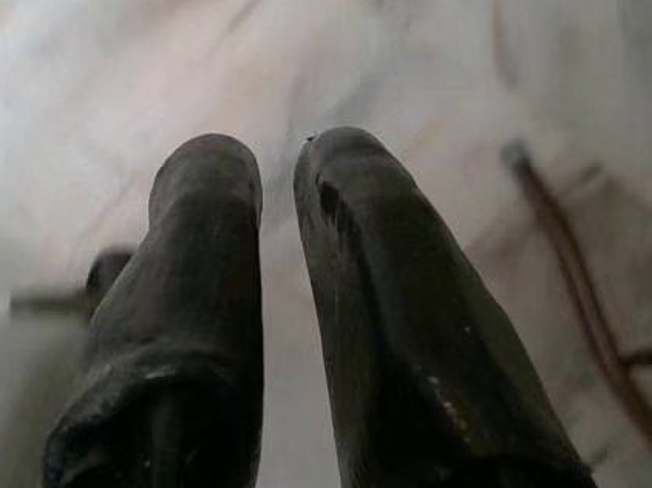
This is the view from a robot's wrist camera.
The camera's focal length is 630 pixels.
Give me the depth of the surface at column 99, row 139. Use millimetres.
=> Roughly 603 mm.
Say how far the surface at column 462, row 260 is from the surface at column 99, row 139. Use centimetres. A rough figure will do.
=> It's about 59 cm.
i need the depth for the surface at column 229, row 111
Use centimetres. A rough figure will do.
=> It's 64 cm away.
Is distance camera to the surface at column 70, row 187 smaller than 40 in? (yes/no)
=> Yes.
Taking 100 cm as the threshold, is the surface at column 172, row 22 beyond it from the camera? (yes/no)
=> No.
